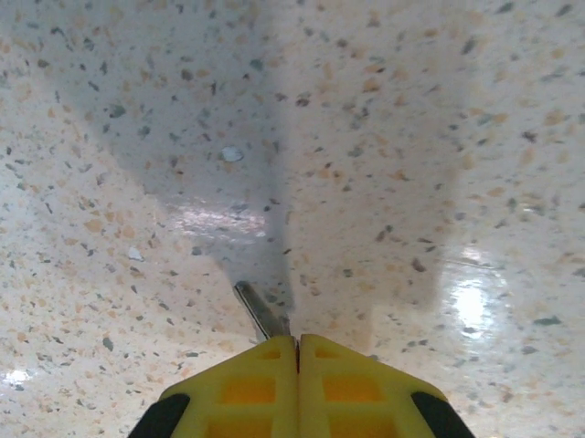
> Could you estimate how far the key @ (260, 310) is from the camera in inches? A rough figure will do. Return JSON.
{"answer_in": 4}
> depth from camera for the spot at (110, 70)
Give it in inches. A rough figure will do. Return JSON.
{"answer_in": 3}
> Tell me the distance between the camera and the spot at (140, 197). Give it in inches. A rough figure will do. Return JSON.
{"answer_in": 4}
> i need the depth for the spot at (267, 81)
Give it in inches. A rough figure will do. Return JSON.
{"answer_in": 3}
